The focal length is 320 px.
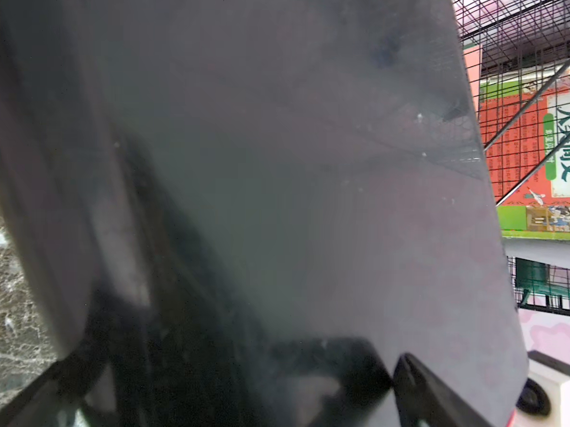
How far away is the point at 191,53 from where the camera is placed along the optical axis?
0.070 m

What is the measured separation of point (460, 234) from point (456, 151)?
0.033m

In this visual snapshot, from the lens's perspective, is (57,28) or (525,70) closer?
(57,28)

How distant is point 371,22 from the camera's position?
4.60 inches

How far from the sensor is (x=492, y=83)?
433mm

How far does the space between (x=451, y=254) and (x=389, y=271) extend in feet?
0.140

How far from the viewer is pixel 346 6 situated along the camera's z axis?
4.28 inches

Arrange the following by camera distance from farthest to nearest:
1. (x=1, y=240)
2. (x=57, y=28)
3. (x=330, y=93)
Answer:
1. (x=1, y=240)
2. (x=330, y=93)
3. (x=57, y=28)

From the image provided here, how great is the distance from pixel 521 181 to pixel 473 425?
38.0 centimetres

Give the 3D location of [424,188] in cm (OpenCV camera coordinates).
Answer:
(5.2, -1.0, 13.3)

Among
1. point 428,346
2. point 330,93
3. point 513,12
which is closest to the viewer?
point 330,93

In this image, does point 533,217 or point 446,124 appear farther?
point 533,217

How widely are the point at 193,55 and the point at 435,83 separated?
0.369 ft

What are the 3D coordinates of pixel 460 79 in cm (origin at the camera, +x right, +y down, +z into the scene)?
(7.8, -5.8, 15.7)

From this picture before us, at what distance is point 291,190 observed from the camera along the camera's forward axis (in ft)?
0.288

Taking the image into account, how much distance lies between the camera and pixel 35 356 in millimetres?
187

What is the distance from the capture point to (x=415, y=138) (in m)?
0.132

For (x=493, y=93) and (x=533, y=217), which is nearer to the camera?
(x=533, y=217)

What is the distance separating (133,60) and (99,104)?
12 millimetres

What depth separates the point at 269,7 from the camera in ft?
0.285

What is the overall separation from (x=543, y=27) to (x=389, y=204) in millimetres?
440

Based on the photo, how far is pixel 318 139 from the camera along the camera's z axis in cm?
9.7

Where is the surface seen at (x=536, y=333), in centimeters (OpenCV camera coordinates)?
(49.8, 22.3, 75.8)
